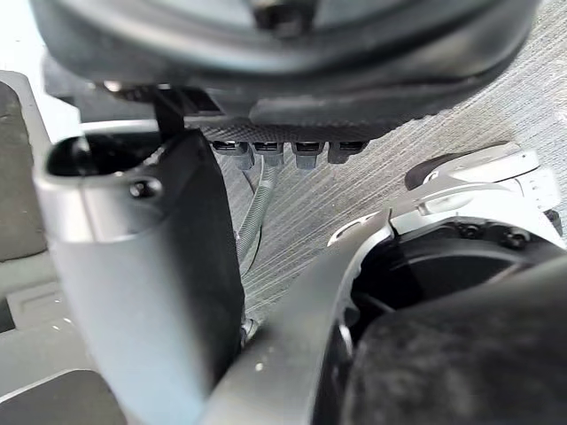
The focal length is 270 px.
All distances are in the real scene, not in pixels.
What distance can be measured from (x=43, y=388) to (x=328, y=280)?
0.802 feet

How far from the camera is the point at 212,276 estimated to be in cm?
5.9

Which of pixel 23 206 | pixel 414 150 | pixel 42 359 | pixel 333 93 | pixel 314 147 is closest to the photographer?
pixel 333 93

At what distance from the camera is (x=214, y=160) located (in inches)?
2.61

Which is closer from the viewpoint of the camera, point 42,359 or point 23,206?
point 42,359

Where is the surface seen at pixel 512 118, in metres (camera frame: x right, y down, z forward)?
(0.390, -0.172, 0.459)

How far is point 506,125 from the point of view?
1.530 feet

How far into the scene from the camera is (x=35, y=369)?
0.197 metres

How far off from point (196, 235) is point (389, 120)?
0.169 feet

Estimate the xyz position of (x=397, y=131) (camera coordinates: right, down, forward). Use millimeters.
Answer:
(237, -185, 576)

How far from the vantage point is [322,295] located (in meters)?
0.077

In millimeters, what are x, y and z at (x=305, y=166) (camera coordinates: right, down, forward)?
(9, -25, 133)

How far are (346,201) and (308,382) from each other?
65.2cm

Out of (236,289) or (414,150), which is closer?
(236,289)

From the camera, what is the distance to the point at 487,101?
475 mm

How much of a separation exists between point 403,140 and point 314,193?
0.261 m

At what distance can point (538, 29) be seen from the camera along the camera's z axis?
412 millimetres

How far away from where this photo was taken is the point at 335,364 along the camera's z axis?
61 mm

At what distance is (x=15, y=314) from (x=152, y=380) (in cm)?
23.6

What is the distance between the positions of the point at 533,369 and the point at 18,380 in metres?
0.286

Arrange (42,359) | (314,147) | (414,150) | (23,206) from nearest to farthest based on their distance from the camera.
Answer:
(314,147)
(42,359)
(23,206)
(414,150)

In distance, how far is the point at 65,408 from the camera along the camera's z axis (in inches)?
7.68

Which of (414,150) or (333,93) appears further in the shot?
(414,150)
